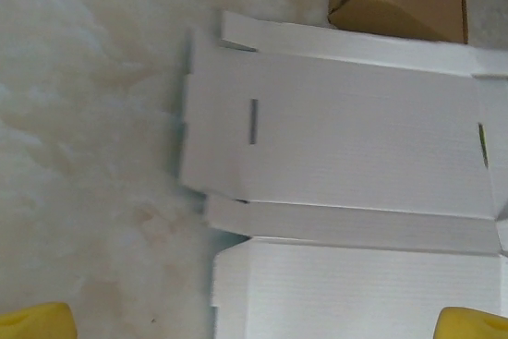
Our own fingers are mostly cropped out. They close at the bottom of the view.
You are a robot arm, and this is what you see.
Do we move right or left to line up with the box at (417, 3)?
Right.
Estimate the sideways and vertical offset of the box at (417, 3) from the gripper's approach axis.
Right: 162 millimeters / up: 83 millimeters.
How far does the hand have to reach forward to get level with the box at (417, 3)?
337 millimeters.
